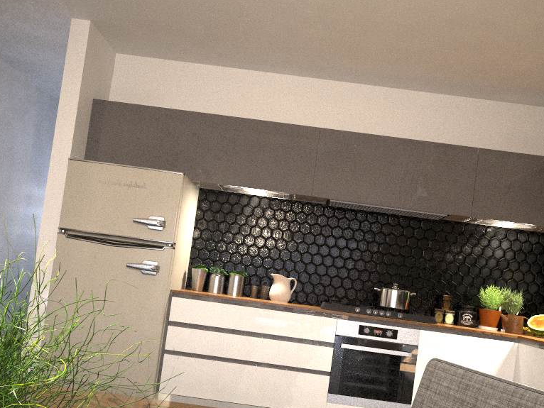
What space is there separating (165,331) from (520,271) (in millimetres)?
2817

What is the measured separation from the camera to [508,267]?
4.95 meters

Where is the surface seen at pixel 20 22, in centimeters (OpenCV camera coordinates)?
(-190, -136, 493)

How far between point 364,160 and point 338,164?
0.20 meters

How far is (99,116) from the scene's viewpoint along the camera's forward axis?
488 centimetres

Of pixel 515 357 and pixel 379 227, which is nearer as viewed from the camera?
pixel 515 357

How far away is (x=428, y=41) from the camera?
4194 millimetres

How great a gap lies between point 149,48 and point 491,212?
9.61ft

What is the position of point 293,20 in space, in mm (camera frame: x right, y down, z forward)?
(141, -1181, 4174)

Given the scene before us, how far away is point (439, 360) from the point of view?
1237 millimetres

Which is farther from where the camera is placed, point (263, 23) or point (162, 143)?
point (162, 143)

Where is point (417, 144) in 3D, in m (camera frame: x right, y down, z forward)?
(1.09, -0.45, 4.76)

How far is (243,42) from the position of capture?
469 cm

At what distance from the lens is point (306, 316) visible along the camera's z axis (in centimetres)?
438

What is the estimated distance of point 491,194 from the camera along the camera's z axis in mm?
4693

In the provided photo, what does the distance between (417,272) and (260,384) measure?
5.16 ft

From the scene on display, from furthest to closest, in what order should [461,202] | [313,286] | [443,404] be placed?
1. [313,286]
2. [461,202]
3. [443,404]

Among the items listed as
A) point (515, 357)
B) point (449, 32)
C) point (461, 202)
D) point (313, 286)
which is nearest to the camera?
point (449, 32)

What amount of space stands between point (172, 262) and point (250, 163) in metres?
0.97

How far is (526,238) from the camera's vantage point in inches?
196

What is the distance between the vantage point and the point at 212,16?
14.1 ft

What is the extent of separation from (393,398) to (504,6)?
259cm

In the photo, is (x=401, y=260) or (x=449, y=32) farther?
(x=401, y=260)
